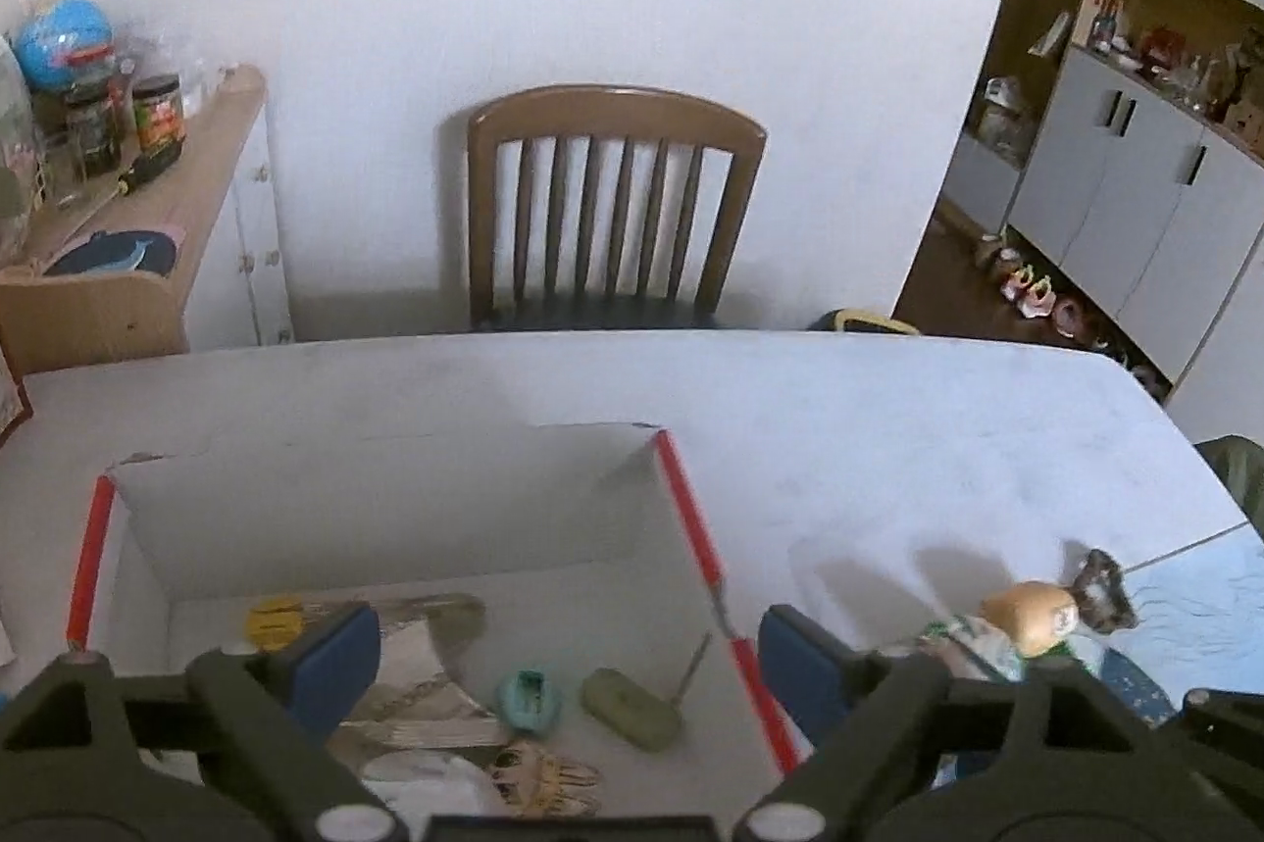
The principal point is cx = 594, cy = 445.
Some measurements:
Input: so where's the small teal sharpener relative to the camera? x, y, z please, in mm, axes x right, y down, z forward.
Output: (-21, 125, 342)
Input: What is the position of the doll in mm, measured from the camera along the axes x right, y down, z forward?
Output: (266, 108, 372)
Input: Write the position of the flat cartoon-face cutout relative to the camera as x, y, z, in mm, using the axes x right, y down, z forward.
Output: (-12, 147, 300)
